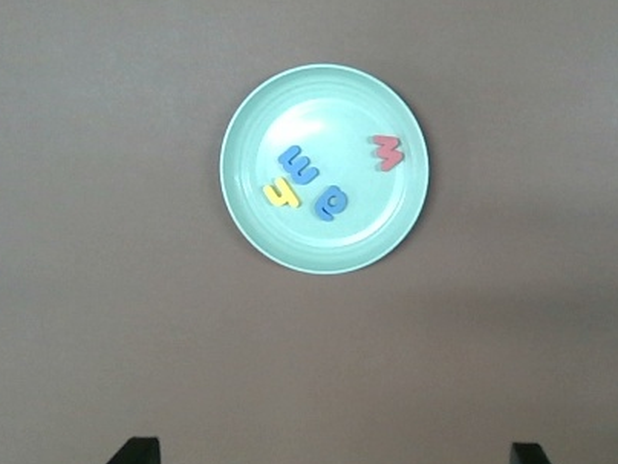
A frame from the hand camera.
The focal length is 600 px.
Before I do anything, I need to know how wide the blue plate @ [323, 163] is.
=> Looks like 19.8 cm.
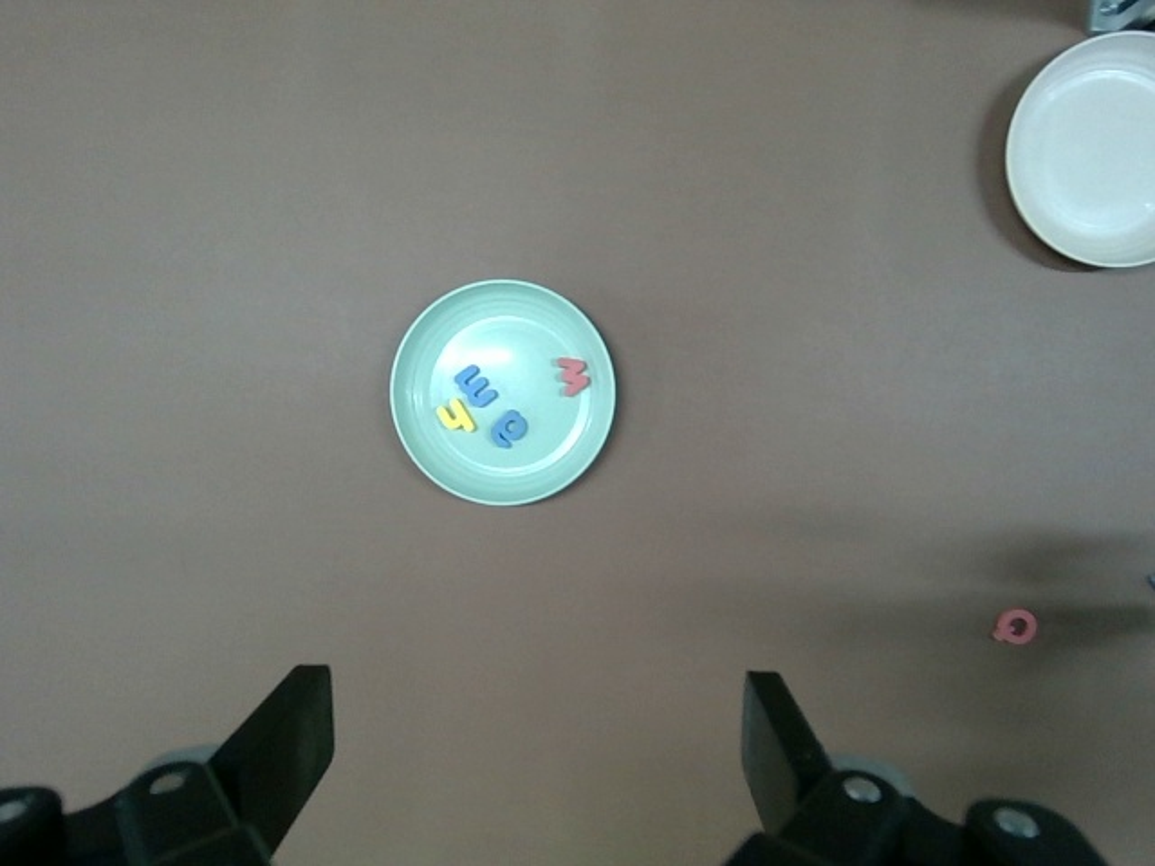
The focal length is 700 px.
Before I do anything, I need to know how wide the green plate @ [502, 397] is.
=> Looks like 19.9 cm.
